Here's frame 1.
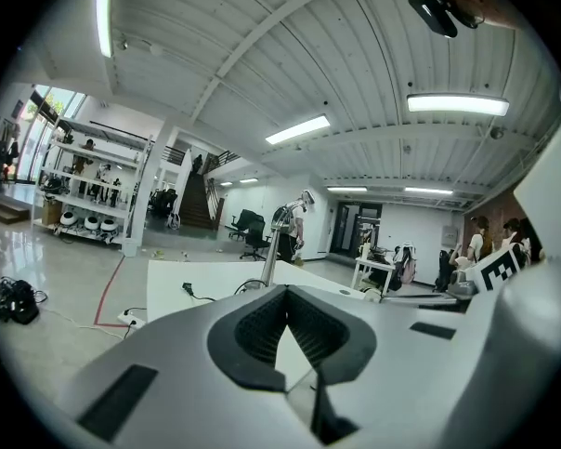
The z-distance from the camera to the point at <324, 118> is 1.48m.
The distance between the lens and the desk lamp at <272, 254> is 0.47m.
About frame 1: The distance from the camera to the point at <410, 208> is 3.48m.
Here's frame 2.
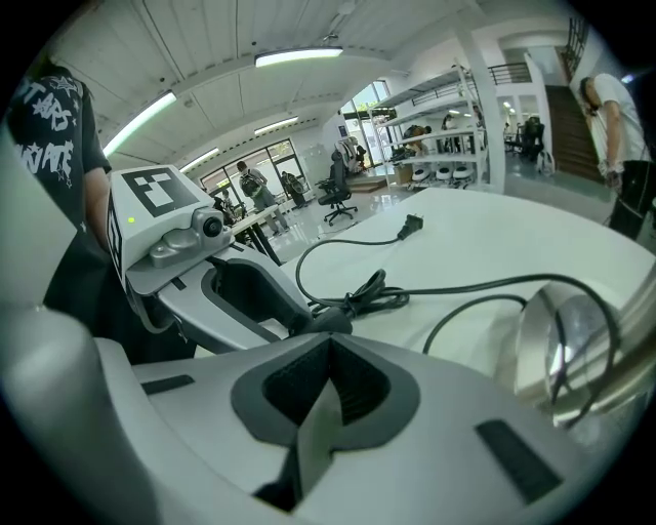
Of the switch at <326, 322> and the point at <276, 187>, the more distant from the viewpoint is the point at <276, 187>.
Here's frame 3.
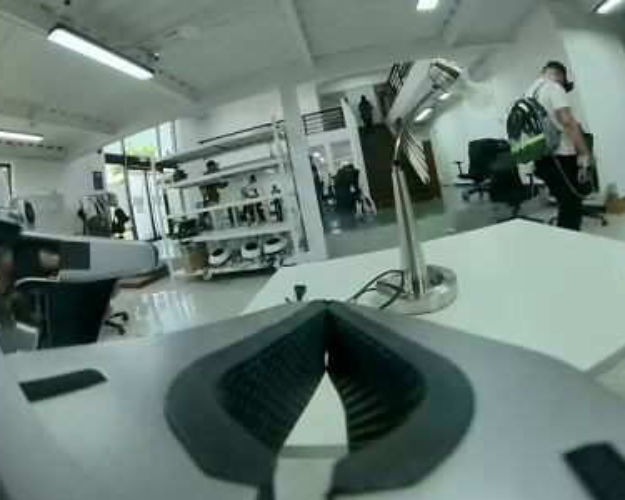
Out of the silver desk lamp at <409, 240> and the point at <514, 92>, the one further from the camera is the point at <514, 92>.
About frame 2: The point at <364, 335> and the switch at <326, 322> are 0.03m apart.
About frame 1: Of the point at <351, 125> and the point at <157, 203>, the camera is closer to the point at <351, 125>.
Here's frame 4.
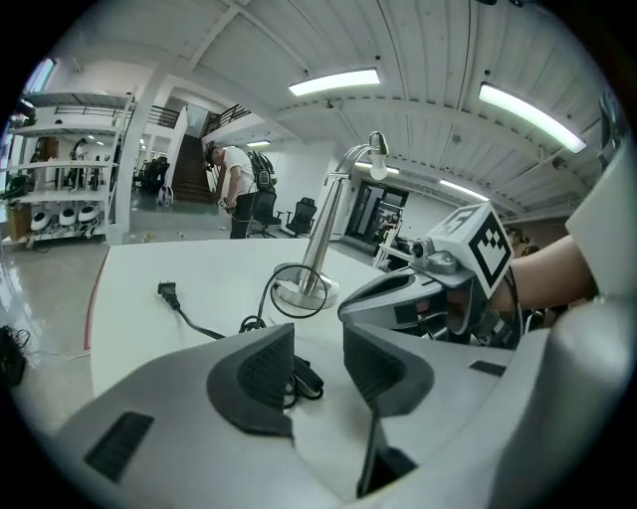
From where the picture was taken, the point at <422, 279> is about 0.13m away.
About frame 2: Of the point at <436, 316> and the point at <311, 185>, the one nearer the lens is the point at <436, 316>.
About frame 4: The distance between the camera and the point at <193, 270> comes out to 0.24m.
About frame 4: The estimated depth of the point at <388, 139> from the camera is 2.55m.
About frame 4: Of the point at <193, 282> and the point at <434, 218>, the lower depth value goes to the point at <193, 282>.
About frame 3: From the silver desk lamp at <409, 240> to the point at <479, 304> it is 0.15m.
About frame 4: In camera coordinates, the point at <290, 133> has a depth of 3.12m.
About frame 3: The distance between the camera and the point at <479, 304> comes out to 0.36m.
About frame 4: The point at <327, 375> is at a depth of 0.15m.
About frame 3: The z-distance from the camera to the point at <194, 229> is 3.60m.
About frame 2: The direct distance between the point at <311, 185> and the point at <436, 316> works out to 5.53m.
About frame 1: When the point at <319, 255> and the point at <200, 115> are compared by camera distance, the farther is the point at <319, 255>.
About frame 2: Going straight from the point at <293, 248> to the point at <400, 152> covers 2.93m.
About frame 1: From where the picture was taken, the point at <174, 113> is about 1.98m away.
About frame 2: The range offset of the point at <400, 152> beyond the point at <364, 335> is 2.58m.
